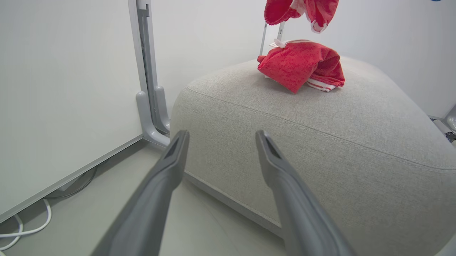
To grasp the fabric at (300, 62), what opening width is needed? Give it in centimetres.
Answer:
around 8.9 cm
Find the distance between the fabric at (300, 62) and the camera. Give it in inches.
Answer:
around 11.9 in
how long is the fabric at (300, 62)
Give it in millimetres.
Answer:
around 161 mm
